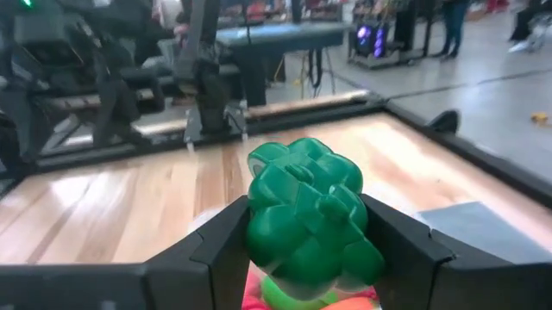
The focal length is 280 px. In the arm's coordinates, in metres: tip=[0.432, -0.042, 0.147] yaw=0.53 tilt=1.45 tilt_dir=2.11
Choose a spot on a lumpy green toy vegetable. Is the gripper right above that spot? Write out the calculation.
Lumpy green toy vegetable: pixel (311, 249)
Spot straight below the gripper: (304, 205)
Gap right in the picture ≈ 0.000 m
Gap up in the picture ≈ -0.030 m
Picture right, in the arm's axes = (cos(yaw), sin(yaw)) = (cos(0.53), sin(0.53)) = (0.863, 0.506)
Picture up, in the arm's axes = (-sin(yaw), cos(yaw)) = (-0.506, 0.863)
Move = gap right × picture right + gap up × picture up = 0.000 × (0.863, 0.506) + (-0.030) × (-0.506, 0.863) = (0.015, -0.026) m
Goal = tip + move = (0.432, -0.042) + (0.015, -0.026) = (0.447, -0.068) m
Length of the move = √(0.015² + (-0.026)²) = 0.030 m
Lined up (within 0.02 m)? 0.030 ≥ 0.02, so no
